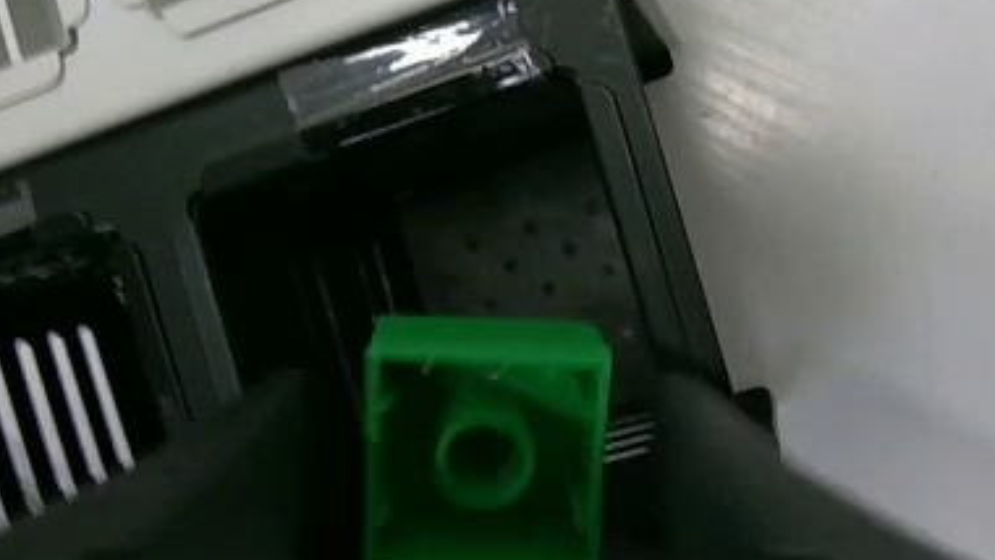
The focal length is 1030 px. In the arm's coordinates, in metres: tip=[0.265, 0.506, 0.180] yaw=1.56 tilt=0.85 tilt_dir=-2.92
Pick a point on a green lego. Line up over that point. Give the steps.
Green lego: at (483, 406)
Spot straight below the gripper: (480, 399)
Gap right in the picture ≈ 0.004 m
Gap up in the picture ≈ 0.001 m
Picture right, in the arm's axes = (cos(yaw), sin(yaw)) = (cos(1.56), sin(1.56)) = (0.011, 1.000)
Picture up, in the arm's axes = (-sin(yaw), cos(yaw)) = (-1.000, 0.011)
Move = gap right * picture right + gap up * picture up = 0.004 * (0.011, 1.000) + 0.001 * (-1.000, 0.011) = (-0.001, 0.004) m
Goal = tip + move = (0.265, 0.506) + (-0.001, 0.004) = (0.264, 0.510) m
Distance to move = sqrt((-0.001)^2 + 0.004^2) = 0.004 m
Lined up already (within 0.02 m)? 0.004 < 0.02, so yes
